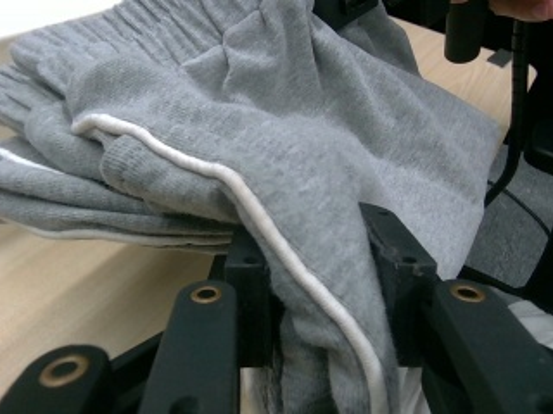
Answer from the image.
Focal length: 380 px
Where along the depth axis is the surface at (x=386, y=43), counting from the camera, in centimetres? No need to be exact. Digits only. 21
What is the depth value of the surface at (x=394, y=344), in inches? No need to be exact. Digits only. 3
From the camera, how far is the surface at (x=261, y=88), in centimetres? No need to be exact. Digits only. 14
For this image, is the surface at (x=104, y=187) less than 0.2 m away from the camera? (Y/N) Y
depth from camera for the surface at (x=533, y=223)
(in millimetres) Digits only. 1216
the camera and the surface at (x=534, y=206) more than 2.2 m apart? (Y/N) N
